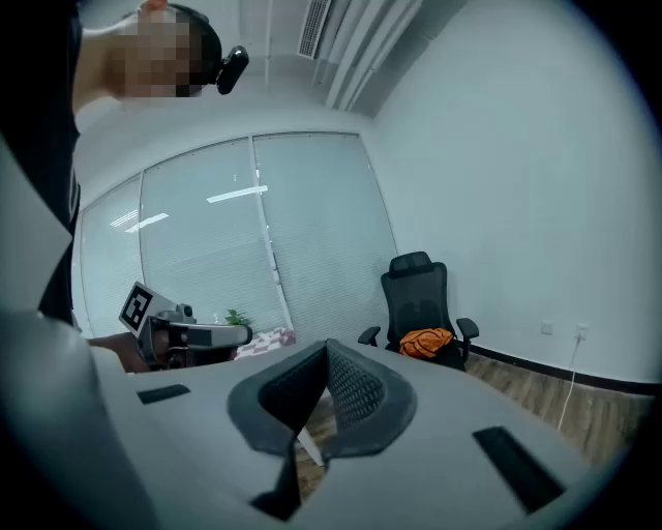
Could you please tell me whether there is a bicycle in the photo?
No, there is no bicycle in view.
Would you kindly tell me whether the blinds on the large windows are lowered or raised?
The blinds are lowered, covering the windows.
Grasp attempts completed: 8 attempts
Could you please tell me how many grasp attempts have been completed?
8 attempts
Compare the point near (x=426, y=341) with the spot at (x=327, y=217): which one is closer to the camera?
point near (x=426, y=341)
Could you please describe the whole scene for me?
This is a wide-angle view of an indoor room with pale walls and a wood-look floor. A black office chair with an orange item on its seat stands near the wall, and a dark gripper is in the foreground. A person wearing a dark top and a device on their head is at the upper left, and a small green plant is visible near the windows.
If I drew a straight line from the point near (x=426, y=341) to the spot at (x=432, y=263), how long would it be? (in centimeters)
58.7
